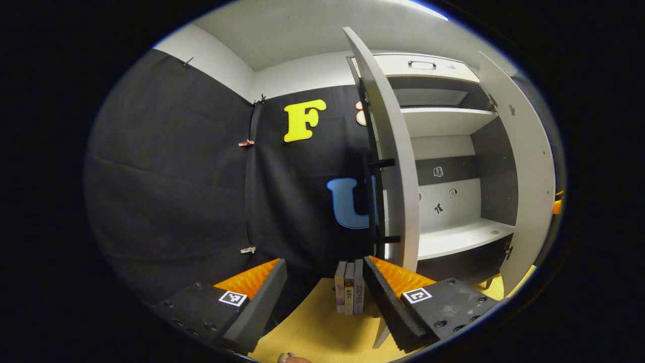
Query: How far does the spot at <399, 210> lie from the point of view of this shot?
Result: The spot at <399, 210> sits about 16.4 centimetres away.
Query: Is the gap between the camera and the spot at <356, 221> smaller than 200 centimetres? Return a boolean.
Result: True
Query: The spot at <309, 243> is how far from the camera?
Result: Its depth is about 89.7 centimetres.
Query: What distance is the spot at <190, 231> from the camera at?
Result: Roughly 49.0 centimetres.
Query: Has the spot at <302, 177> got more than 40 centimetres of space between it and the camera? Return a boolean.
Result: True
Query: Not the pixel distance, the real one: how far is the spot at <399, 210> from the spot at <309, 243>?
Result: About 83.6 centimetres apart.
